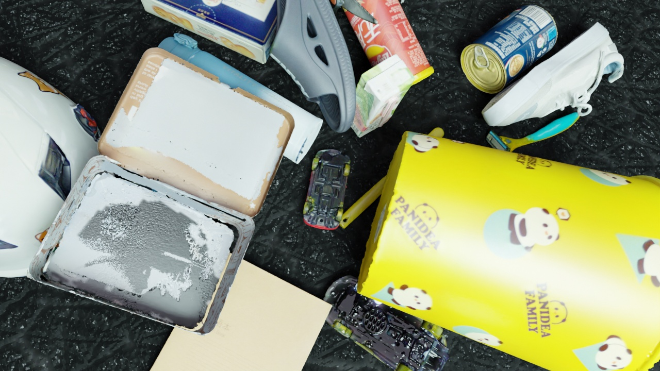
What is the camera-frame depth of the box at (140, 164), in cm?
49.8
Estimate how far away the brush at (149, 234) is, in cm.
54.3
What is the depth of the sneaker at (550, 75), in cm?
64.0
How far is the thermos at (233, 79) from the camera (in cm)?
59.1
